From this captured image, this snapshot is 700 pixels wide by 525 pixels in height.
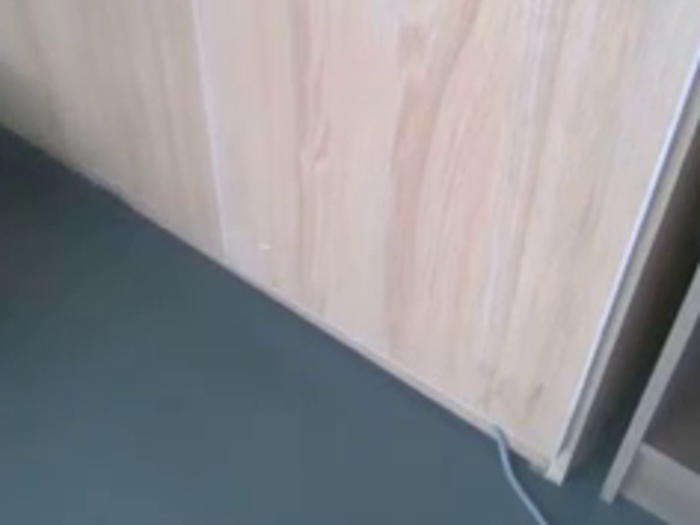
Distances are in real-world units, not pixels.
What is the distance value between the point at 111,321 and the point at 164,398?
5.05 inches

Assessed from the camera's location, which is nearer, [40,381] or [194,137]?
[194,137]

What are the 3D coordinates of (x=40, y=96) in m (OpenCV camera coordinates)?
(-0.374, -0.200, 1.145)

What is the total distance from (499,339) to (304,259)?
0.230 metres

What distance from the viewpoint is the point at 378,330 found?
1.053 meters

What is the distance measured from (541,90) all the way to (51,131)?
0.701 m

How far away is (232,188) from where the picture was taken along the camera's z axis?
1.031 m

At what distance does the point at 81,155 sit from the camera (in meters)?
1.186

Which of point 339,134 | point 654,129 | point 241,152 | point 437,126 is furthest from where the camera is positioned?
point 241,152

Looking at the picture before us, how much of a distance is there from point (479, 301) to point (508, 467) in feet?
0.802

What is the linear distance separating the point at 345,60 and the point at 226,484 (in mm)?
487

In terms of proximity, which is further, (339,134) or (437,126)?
(339,134)

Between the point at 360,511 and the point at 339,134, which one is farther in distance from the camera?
the point at 360,511

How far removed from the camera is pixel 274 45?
2.776ft

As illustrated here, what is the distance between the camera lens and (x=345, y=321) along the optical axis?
3.530 feet

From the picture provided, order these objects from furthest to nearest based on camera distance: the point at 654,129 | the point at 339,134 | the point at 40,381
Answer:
the point at 40,381 → the point at 339,134 → the point at 654,129

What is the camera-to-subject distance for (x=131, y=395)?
1.099 metres

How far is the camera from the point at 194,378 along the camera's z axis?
1.114 meters

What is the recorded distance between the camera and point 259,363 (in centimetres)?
113.0

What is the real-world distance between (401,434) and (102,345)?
0.366 metres

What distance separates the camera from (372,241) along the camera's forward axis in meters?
0.954

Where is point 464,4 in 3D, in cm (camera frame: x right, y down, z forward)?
(8.1, -18.4, 70.5)

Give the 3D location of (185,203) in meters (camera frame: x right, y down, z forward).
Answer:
(-0.190, -0.068, 1.115)
